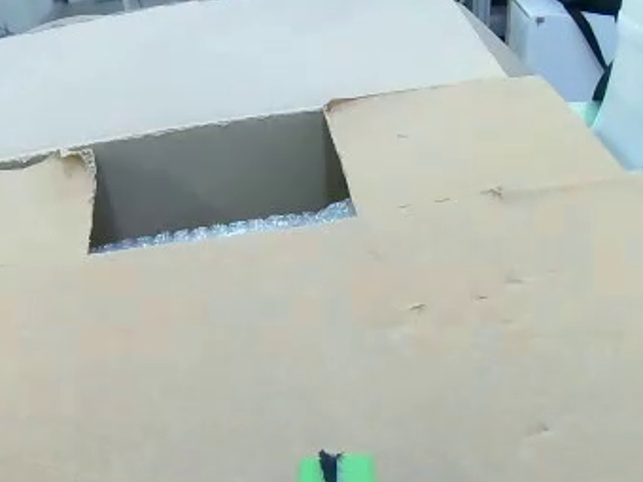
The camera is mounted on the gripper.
Determine the distance from pixel (509, 182) to pixel (201, 70). Report lengths in millimeters. A rough figure will do.
184
Please tell me whether pixel (33, 6) or pixel (509, 182) is farther from the camera.
pixel (33, 6)
So which is further, pixel (502, 25) or pixel (286, 51)?
pixel (502, 25)
Would you say pixel (142, 159) sits under 200 mm away from the camera? True or false?
False.
Find the distance between pixel (142, 159) and pixel (502, 25). Report lengths in millimeters. A rough figure will do.
2071
